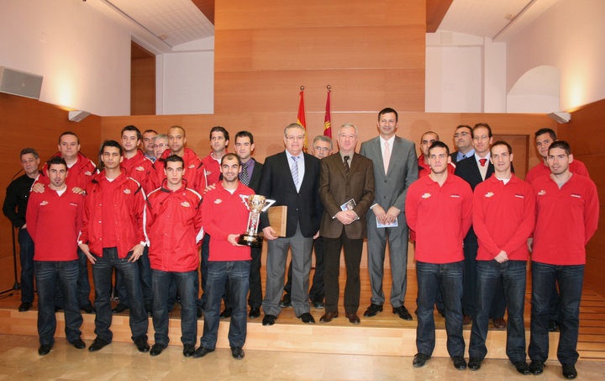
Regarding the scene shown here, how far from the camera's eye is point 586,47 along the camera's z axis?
19.4 feet

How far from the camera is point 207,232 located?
132 inches

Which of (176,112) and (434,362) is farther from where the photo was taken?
(176,112)

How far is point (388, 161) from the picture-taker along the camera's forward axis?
382 centimetres

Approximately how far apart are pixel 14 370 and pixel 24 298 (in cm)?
103

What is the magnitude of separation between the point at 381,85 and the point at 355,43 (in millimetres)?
749

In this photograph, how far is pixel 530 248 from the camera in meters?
3.42

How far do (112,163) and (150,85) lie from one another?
297 inches

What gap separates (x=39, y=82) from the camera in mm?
5520

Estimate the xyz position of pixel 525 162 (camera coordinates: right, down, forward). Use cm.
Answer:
(331, -41, 657)

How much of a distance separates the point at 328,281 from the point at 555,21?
240 inches

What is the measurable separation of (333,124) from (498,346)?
3862 mm

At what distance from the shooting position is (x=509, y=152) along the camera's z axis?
3230 mm

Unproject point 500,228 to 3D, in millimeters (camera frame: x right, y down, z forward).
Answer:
(1417, 271, 3166)

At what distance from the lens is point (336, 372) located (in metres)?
3.25

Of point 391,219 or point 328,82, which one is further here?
point 328,82

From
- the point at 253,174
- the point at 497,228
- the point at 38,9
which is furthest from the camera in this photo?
the point at 38,9

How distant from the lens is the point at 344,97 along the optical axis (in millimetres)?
6551

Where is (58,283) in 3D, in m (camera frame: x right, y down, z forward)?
(-2.13, 0.81, 3.86)

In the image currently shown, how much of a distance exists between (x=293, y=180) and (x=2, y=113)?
12.3 ft

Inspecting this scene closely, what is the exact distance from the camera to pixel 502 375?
10.4 feet

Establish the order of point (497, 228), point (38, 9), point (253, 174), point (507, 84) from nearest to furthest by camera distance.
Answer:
point (497, 228)
point (253, 174)
point (38, 9)
point (507, 84)

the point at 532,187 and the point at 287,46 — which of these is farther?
the point at 287,46
